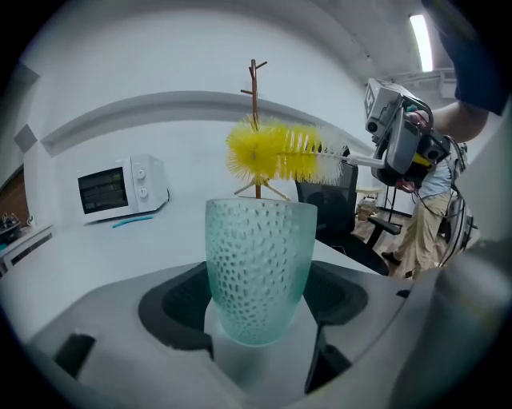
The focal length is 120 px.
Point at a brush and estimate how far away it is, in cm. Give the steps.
Location: (274, 149)
Opposite edges: (283, 179), (288, 124)
Span in the image = √((288 − 283)² + (179 − 124)²) = 55 px
True span ≈ 5.1 cm
Depth = focal length × true span ÷ span in the image = 120 × 5.1 ÷ 55 = 11.1 cm
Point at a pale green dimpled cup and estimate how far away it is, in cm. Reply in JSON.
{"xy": [260, 242], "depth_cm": 5.7}
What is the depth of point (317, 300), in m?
0.061
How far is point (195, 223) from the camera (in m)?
0.340
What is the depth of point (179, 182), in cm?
77.3
